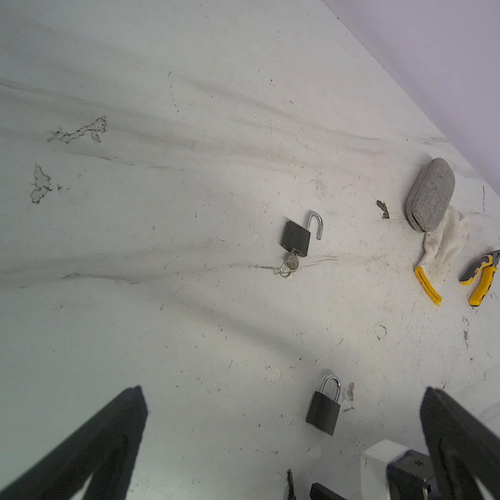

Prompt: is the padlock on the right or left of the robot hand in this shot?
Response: right

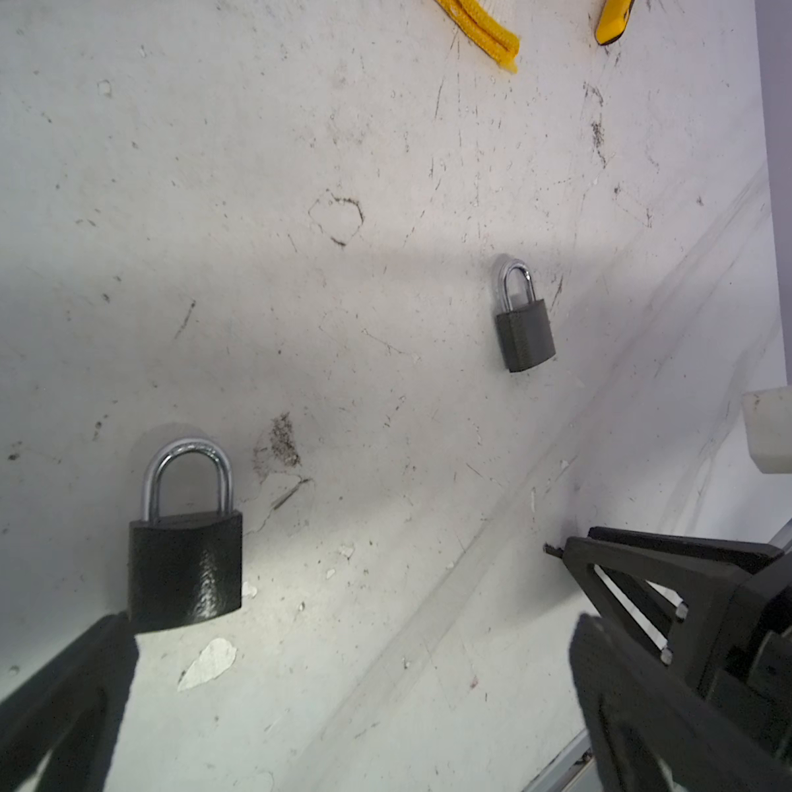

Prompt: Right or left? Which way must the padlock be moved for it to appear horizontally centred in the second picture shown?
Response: right

